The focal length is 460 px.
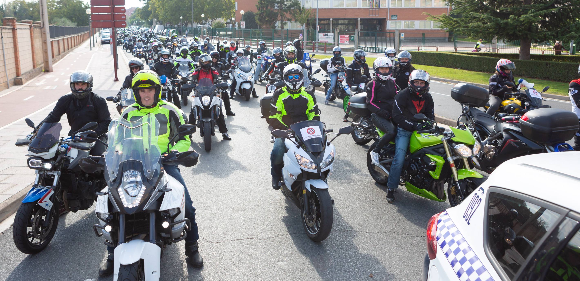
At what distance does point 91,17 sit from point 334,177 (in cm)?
1936

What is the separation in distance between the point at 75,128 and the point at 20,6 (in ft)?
283

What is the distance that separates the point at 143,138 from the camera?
3.65 meters

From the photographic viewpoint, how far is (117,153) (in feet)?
11.6

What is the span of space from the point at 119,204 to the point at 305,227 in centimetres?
224

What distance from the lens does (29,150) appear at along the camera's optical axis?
15.1 feet

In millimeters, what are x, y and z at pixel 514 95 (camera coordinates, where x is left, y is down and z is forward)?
(-4374, -881, 8883)

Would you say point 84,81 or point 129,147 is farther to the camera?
point 84,81

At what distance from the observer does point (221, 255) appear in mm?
4629

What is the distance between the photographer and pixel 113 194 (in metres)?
3.39

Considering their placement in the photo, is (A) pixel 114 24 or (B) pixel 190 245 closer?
(B) pixel 190 245

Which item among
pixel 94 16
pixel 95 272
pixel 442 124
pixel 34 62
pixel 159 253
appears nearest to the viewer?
pixel 159 253

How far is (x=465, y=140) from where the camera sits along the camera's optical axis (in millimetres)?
5531

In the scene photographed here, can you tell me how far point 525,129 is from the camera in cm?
552

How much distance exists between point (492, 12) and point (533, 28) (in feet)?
7.05

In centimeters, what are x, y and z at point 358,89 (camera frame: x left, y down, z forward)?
(-181, -136, 1206)

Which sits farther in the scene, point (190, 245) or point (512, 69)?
point (512, 69)

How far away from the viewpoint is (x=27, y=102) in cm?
1562

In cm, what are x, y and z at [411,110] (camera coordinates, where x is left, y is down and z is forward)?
(-168, -42, 629)

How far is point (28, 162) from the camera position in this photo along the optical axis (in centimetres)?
457

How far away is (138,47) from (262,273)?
39.1 meters

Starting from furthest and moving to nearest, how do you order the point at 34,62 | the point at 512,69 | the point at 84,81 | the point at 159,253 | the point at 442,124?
the point at 34,62 > the point at 442,124 > the point at 512,69 > the point at 84,81 > the point at 159,253

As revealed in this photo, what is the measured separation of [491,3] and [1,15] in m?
66.0
